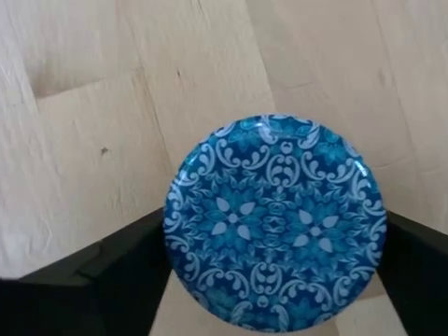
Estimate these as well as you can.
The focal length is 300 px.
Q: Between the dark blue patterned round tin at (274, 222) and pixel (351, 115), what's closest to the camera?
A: the dark blue patterned round tin at (274, 222)
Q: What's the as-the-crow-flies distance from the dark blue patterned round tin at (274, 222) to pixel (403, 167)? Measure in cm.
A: ~6.5 centimeters
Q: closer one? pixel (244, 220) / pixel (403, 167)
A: pixel (244, 220)
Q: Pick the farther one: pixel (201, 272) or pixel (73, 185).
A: pixel (73, 185)
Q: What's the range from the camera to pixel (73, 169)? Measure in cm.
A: ~12.8 centimeters
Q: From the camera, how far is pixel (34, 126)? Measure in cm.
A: ~13.0 centimeters
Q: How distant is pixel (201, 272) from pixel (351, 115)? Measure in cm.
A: ~7.9 centimeters
